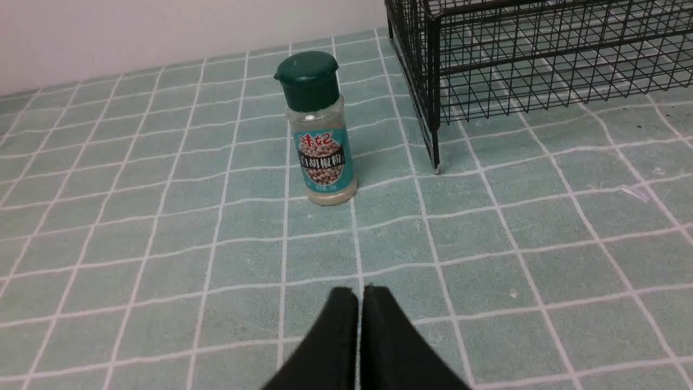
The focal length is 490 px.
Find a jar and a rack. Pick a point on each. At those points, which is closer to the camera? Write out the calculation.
Jar: at (306, 72), depth ≈ 28.1 cm
Rack: at (631, 57), depth ≈ 45.0 cm
Comparison: 28.1 < 45.0
Closer: jar
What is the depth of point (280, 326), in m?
0.274
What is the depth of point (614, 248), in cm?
28.9
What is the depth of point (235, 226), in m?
0.341
